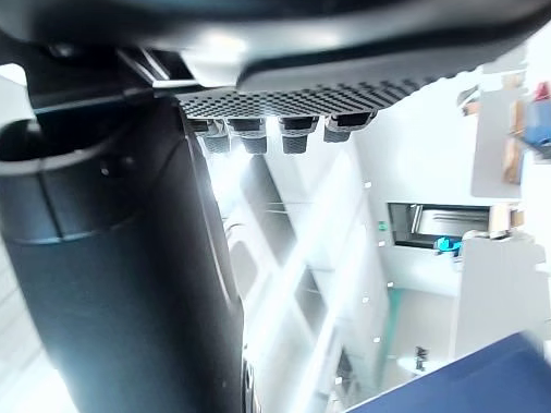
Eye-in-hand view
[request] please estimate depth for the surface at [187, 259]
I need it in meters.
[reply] That's 0.062 meters.
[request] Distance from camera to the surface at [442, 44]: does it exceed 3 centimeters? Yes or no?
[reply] yes
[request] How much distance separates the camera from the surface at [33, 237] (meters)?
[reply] Maybe 0.048 meters.
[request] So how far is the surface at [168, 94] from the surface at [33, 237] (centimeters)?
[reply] Approximately 3.5 centimeters.
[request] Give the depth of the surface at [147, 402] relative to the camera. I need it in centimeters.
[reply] It's 6.2 centimeters away.
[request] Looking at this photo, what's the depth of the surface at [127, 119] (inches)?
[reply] Roughly 2.0 inches.
